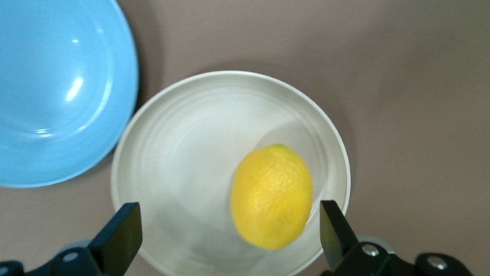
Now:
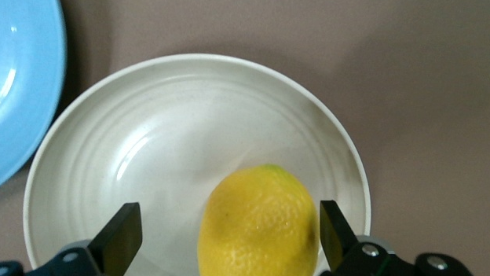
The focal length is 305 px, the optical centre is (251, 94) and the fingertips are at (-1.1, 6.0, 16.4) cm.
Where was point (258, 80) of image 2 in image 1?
[268, 86]
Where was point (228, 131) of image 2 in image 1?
[247, 121]
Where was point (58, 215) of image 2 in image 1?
[131, 184]
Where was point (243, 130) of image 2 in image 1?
[258, 121]
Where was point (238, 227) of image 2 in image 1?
[258, 184]
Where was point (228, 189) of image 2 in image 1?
[250, 161]
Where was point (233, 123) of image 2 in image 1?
[251, 116]
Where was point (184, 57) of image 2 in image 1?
[217, 73]
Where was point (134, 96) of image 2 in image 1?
[182, 100]
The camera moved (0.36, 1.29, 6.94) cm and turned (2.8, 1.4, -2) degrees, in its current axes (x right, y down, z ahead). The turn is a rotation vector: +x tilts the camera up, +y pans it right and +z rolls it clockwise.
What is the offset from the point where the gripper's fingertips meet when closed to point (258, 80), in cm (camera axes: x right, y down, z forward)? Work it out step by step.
Match in image 1: (268, 86)
Lens distortion: small
Corrected for the turn = (268, 86) rotated by (-2.8, -1.4, 2) degrees = (261, 101)
Shift in y = 101 - 80 = 21 px
Pixels from centre = 101 - 94 = 7 px
Depth = (focal length * move down - pixels from centre * move ahead) / shift = (305 * 1.29 - 7 * 6.94) / 21 = (393.45 - 48.58) / 21 = 344.87 / 21 = 16.4 cm
Right of the camera = (x - centre x) * depth / focal length = (258 - 251) * 16.4 / 305 = 0.4 cm
Down from the camera = (y - centre y) * depth / focal length = (80 - 94) * 16.4 / 305 = -0.8 cm
Offset = (right, down, depth) - fingertips = (0.4, -0.8, 16.4) - (-1.1, 6.0, 16.4) = (1.5, -6.8, 0.0) cm
If I closed now, would that point be between the fingertips? no
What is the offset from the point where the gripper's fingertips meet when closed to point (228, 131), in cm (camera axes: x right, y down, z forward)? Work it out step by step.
Match in image 1: (247, 121)
Lens distortion: small, but the point shifts too little to triangulate reliably
Depth by eye ~ 17.4 cm
Right of the camera = (x - centre x) * depth / focal length = (228 - 251) * 17.4 / 305 = -1.3 cm
Down from the camera = (y - centre y) * depth / focal length = (131 - 94) * 17.4 / 305 = 2.1 cm
Offset = (right, down, depth) - fingertips = (-1.3, 2.1, 17.4) - (-1.1, 6.0, 16.4) = (-0.2, -3.9, 1.0) cm
If I closed now, would that point be between the fingertips? no
